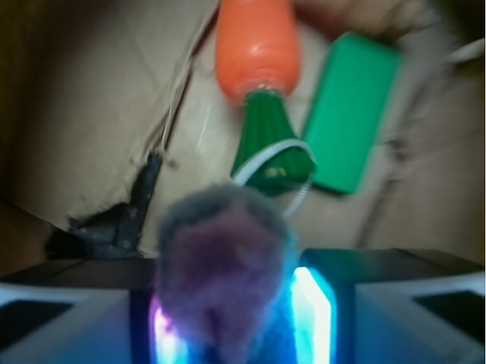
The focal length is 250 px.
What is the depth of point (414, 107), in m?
0.116
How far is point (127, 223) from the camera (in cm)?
11.9
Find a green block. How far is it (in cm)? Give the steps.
Pixel: (361, 66)
Endpoints: (322, 186), (370, 41)
Size in the image = √((370 - 322)² + (186 - 41)²) = 153 px
Physical size ≈ 6.7 cm
Depth = focal length · physical size / size in the image = 250 · 6.7 / 153 = 10.9 cm
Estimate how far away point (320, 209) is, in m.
0.121
